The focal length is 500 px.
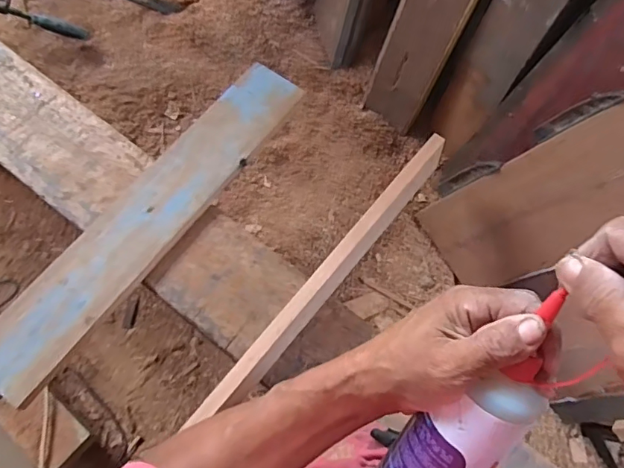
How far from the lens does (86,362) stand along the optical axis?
1.466 m

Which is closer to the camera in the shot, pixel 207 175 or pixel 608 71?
pixel 608 71

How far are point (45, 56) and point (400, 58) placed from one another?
0.865 m

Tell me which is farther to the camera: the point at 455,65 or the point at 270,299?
the point at 455,65

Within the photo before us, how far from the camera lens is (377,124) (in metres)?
1.204

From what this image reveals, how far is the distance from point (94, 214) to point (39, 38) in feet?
2.117

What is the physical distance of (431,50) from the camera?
999mm

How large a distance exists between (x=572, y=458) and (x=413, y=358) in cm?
97.9

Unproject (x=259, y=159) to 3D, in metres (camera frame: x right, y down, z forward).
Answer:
(-0.119, -0.177, 1.205)

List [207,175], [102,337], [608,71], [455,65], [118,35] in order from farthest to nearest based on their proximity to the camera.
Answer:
[102,337] → [118,35] → [455,65] → [207,175] → [608,71]

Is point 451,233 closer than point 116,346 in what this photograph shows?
Yes

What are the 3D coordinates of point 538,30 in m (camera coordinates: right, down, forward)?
(0.396, -0.355, 0.842)

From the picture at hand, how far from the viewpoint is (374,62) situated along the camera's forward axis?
45.35 inches

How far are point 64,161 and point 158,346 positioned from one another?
2.260ft

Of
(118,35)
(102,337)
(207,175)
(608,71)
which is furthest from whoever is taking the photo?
(102,337)

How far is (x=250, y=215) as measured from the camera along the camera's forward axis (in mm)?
1169

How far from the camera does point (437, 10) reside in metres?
0.938

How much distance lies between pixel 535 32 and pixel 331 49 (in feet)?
1.592

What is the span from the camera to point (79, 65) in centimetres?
125.5

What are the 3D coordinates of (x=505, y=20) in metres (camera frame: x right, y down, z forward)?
(0.355, -0.389, 0.887)

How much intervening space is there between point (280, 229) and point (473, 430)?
34.16 inches

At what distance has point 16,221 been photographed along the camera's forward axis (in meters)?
1.648

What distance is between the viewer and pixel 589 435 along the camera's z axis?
1073 mm
